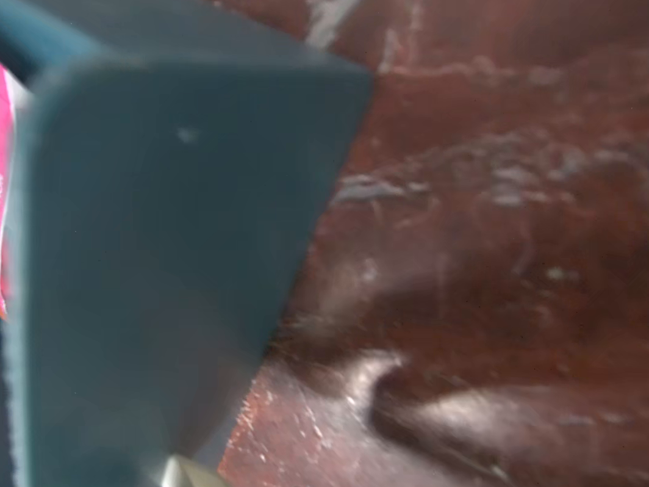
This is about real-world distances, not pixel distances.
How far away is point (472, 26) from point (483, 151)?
19 millimetres

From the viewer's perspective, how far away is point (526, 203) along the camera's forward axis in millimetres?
80

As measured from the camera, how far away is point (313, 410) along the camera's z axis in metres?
0.11

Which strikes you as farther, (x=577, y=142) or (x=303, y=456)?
(x=303, y=456)

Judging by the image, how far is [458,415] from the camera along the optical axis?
0.10 m

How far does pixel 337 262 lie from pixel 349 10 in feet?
0.15

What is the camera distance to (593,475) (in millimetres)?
86

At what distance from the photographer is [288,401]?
0.12 metres

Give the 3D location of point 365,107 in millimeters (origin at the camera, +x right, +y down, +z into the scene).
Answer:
(7, -24, 87)

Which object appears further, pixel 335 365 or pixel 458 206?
pixel 335 365

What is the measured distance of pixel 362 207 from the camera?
0.09 metres

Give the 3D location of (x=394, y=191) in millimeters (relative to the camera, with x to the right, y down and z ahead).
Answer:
(13, -9, 89)

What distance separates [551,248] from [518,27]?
3.3cm

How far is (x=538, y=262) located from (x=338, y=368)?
49mm

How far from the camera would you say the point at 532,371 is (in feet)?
0.28

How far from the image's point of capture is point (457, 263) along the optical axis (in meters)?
0.09

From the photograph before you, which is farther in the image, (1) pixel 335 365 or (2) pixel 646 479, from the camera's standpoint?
(1) pixel 335 365

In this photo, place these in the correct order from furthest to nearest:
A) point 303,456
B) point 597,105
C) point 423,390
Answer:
1. point 303,456
2. point 423,390
3. point 597,105

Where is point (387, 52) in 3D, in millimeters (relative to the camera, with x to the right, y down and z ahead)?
(10, -32, 83)

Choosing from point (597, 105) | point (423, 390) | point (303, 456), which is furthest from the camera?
point (303, 456)

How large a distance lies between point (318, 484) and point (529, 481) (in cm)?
5.5

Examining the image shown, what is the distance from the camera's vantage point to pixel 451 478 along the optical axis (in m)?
0.10
